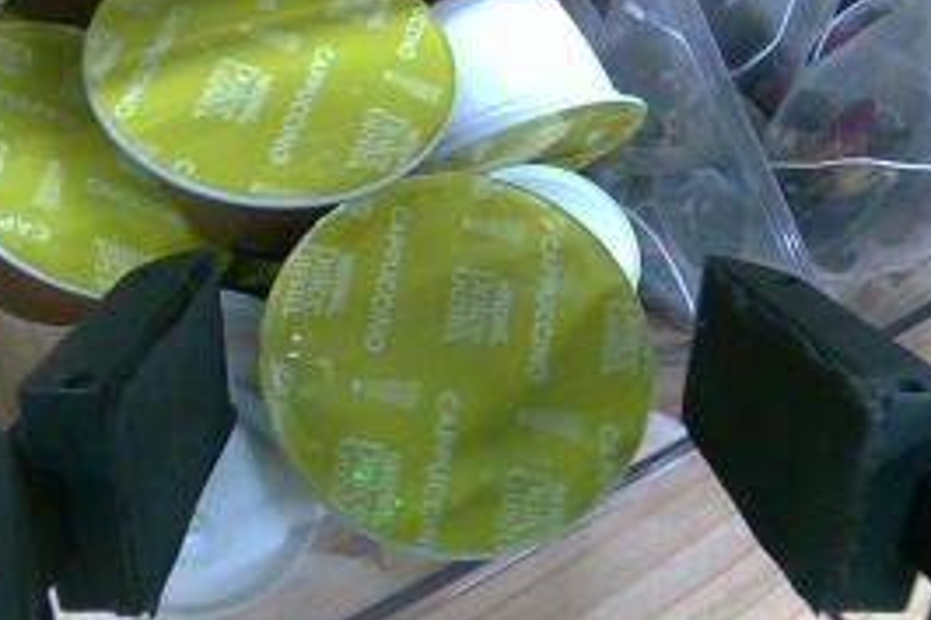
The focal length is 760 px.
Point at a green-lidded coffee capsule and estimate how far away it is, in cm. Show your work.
Location: (456, 366)
Edge pixels: (260, 390), (649, 341)
Size in pixels = √((649 - 260)² + (390 - 341)²) = 392 px
Real size ≈ 5.3 cm
Distance = focal length × real size / size in pixels = 760 × 5.3 / 392 = 10.3 cm
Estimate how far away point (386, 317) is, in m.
0.102
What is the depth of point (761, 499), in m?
0.089
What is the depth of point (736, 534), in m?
0.187
